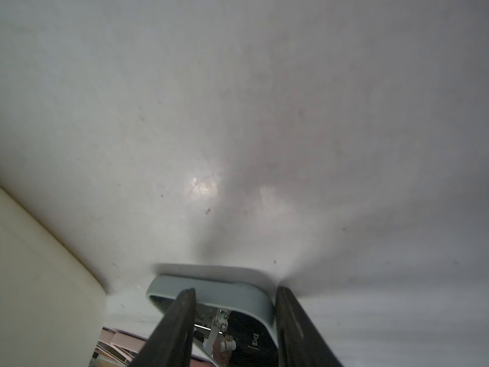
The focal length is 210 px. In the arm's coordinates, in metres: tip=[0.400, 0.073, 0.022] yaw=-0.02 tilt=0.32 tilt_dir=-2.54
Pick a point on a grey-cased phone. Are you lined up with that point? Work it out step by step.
Grey-cased phone: at (213, 286)
Going straight down, the gripper lands at: (237, 301)
Gap right in the image: about -0.014 m
Gap up in the image: about -0.002 m
Image right, in the arm's axes = (cos(yaw), sin(yaw)) = (cos(-0.02), sin(-0.02)) = (1.000, -0.020)
Image up, in the arm's axes = (-sin(yaw), cos(yaw)) = (0.020, 1.000)
Move = gap right * image right + gap up * image up = -0.014 * (1.000, -0.020) + (-0.002) * (0.020, 1.000) = (-0.014, -0.002) m
Target = tip + move = (0.400, 0.073) + (-0.014, -0.002) = (0.386, 0.071) m
Distance to move = sqrt((-0.014)^2 + (-0.002)^2) = 0.014 m
Lined up (within 0.02 m)? 0.014 < 0.02, so yes
